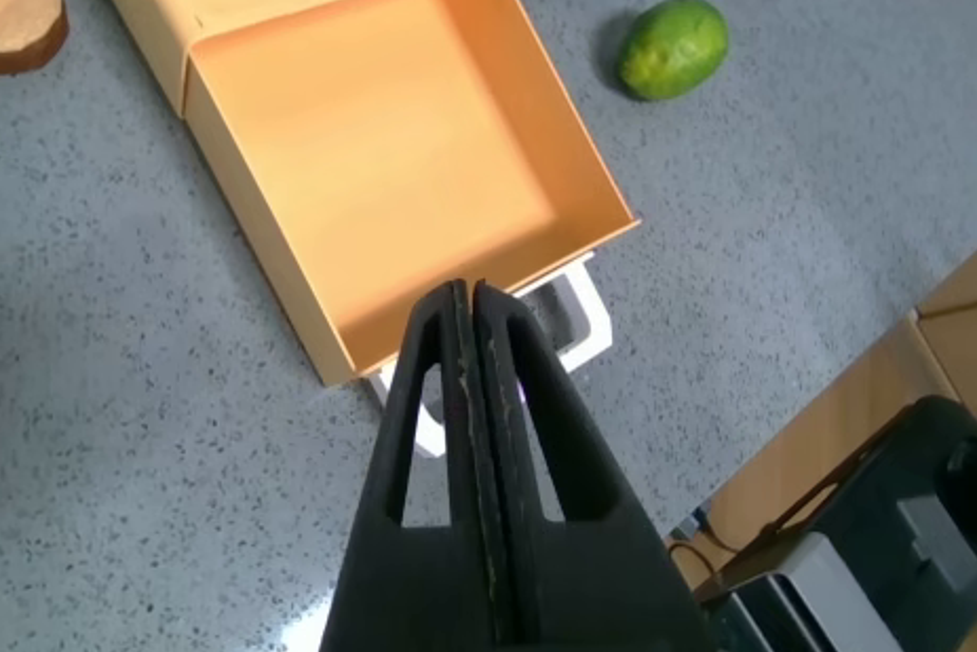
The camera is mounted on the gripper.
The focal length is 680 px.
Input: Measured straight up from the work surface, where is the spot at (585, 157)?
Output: 5.3 cm
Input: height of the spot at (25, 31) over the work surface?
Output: 2.2 cm
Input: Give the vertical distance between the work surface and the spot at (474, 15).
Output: 3.3 cm
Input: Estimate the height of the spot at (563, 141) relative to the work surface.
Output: 4.4 cm
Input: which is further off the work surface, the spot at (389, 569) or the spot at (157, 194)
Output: the spot at (389, 569)
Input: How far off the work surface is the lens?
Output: 35.8 cm
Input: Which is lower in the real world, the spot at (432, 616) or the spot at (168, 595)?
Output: the spot at (168, 595)
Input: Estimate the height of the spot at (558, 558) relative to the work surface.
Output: 29.4 cm
